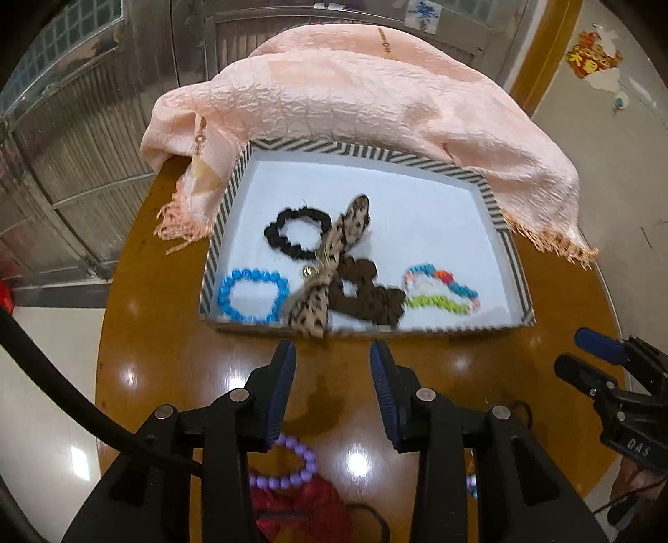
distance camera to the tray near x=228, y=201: 23.3 centimeters
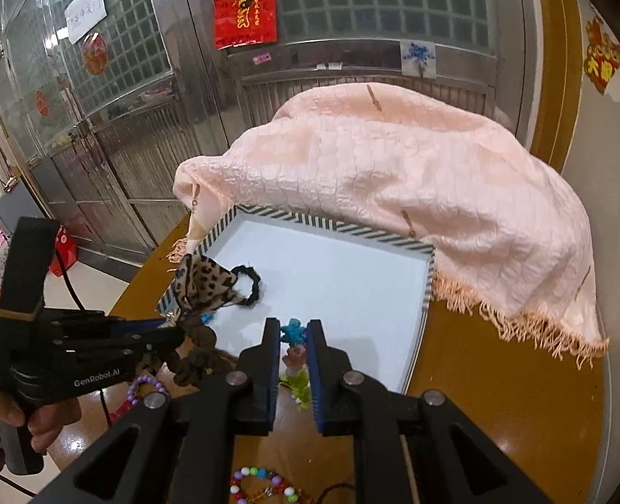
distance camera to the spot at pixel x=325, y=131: 43.9 centimeters
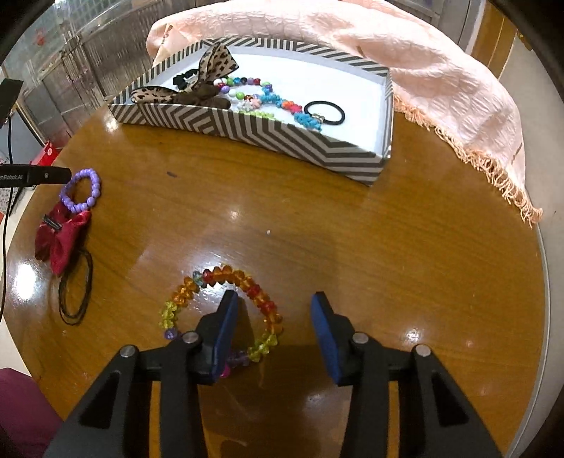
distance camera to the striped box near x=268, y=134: 15.7 centimeters
